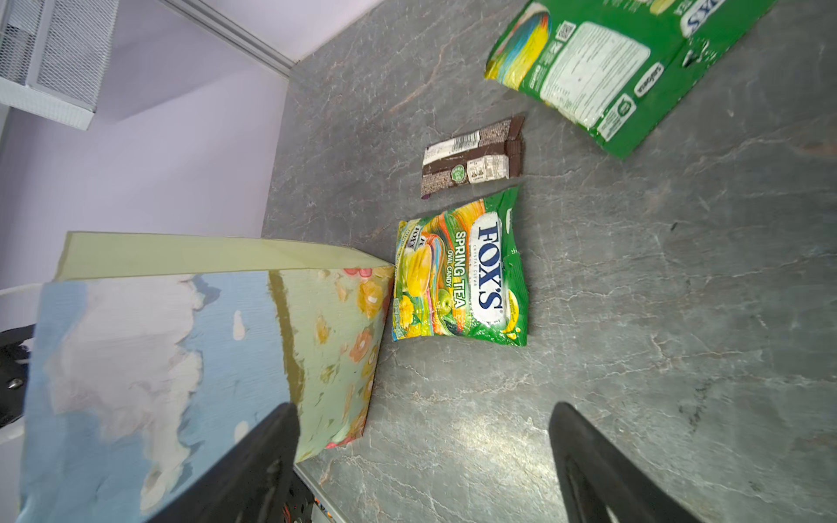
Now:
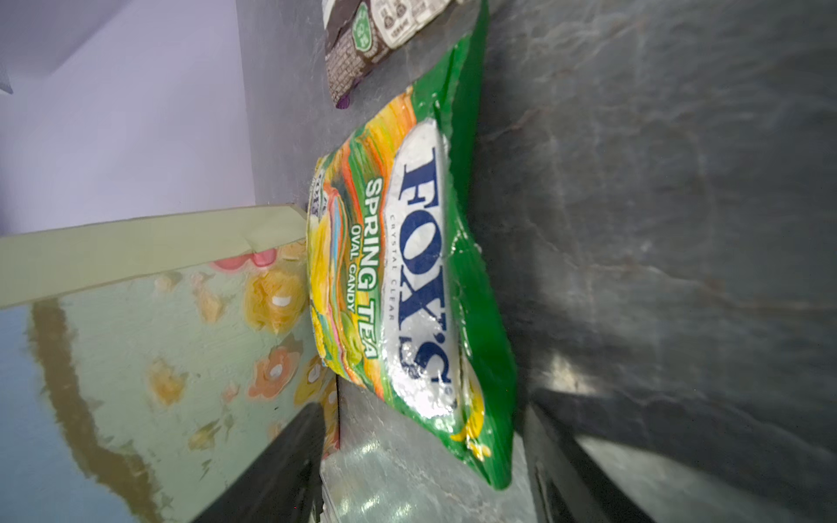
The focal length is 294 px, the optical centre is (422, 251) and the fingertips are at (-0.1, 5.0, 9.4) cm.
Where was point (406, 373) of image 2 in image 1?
[481, 307]
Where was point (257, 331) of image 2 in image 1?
[360, 314]
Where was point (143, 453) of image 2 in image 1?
[305, 370]
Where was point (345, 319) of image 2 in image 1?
[441, 292]
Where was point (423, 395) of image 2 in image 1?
[490, 315]
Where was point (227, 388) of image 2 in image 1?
[343, 345]
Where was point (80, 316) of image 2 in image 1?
[288, 282]
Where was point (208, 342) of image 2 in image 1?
[340, 312]
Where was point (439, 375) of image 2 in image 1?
[497, 305]
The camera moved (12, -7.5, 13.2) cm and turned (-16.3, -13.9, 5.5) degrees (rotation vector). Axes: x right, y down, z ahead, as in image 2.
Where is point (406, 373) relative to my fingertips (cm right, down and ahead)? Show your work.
In image 1: (481, 307)
Lens distortion: small
With the camera's turn undone = (481, 307) rotated by (16.3, 13.9, -5.5) degrees = (561, 213)
Parallax in y = 213 − 373 = -160 px
Pixels from centre = 213 − 251 = -38 px
Depth = (focal length × move down − pixels from centre × move ahead) / parallax = (294 × (-7.5) − (-38) × 13.2) / (-160) = (-2205 − (-501.6)) / (-160) = -1703.4 / (-160) = 10.6 cm
Right of the camera ≈ -0.6 cm
Down from the camera ≈ 4.1 cm
From the fingertips = (right, down, depth) − fingertips = (-0.6, 4.1, 10.6) − (-0.1, 5.0, 9.4) = (-0.5, -0.9, 1.2) cm
Between the fingers? maybe
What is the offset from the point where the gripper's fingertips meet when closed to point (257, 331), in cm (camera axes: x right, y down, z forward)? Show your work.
In image 1: (360, 314)
Lens distortion: small
With the camera's turn undone = (360, 314) rotated by (16.3, 13.9, -5.5) degrees = (435, 231)
Parallax in x = 435 − 257 = 178 px
Pixels from centre = 435 − 422 = 13 px
Depth = (focal length × move right − pixels from centre × move ahead) / parallax = (294 × 12 − 13 × 13.2) / 178 = (3528 − 171.6) / 178 = 3356.4 / 178 = 18.9 cm
Right of the camera ≈ -10.7 cm
Down from the camera ≈ 4.8 cm
From the fingertips = (right, down, depth) − fingertips = (-10.7, 4.8, 18.9) − (-0.1, 5.0, 9.4) = (-10.6, -0.2, 9.5) cm
Between the fingers? no
